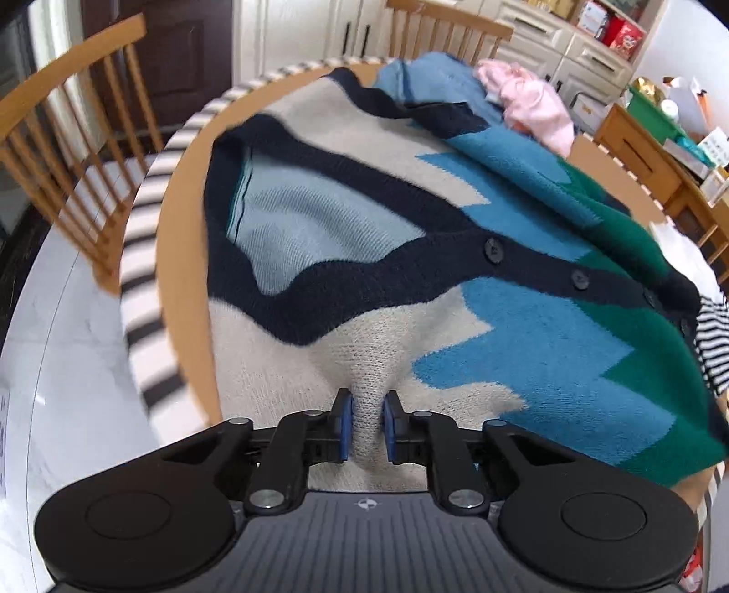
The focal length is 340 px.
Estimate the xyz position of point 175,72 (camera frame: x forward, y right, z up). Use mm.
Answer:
(1270, -1072, 1369)

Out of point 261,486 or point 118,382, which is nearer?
point 261,486

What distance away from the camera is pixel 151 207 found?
232mm

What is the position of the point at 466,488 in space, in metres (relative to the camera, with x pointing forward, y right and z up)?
(0.063, 0.020, -0.035)

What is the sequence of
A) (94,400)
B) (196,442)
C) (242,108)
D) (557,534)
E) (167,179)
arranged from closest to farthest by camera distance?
(557,534)
(196,442)
(167,179)
(242,108)
(94,400)

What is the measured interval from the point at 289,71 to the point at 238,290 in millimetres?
467

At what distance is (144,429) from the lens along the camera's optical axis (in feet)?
2.67

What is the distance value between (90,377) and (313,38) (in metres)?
1.43

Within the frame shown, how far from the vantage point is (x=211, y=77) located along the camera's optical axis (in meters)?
1.36

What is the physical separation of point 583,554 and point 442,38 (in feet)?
4.53

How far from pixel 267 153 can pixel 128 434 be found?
95.6 cm

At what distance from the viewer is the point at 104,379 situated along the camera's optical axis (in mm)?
848

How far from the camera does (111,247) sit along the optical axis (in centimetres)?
58.2

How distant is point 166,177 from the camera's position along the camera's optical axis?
10.01 inches

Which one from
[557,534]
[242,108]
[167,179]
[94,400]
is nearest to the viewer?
[557,534]

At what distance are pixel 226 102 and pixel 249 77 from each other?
1002 mm

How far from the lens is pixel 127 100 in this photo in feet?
4.20

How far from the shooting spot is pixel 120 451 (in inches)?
29.84

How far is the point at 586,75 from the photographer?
1011 millimetres

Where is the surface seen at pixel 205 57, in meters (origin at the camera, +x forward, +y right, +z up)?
(1.245, -0.872, 1.403)

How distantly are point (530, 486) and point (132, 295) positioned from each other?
0.767ft

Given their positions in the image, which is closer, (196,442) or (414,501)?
(414,501)

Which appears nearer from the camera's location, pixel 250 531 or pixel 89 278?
pixel 250 531
